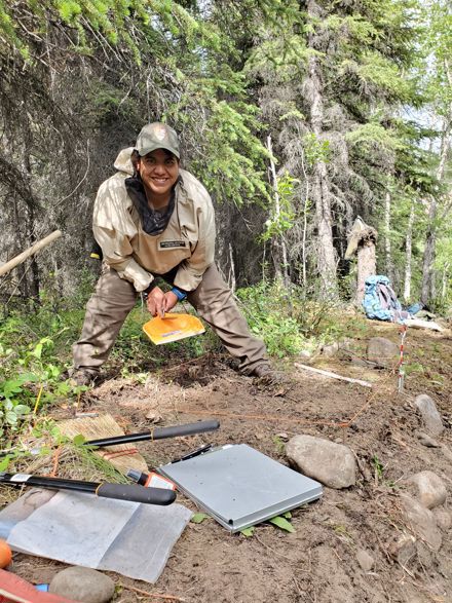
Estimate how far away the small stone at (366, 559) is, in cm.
185.4
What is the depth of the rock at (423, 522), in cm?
227.5
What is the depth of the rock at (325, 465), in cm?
236.9
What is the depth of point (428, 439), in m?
3.160
